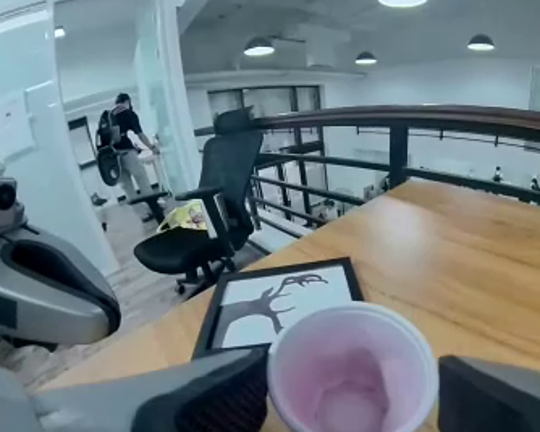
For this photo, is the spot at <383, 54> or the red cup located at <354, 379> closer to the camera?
the red cup located at <354, 379>
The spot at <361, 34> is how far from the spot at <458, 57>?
2.26 metres
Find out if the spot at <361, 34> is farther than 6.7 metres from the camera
no
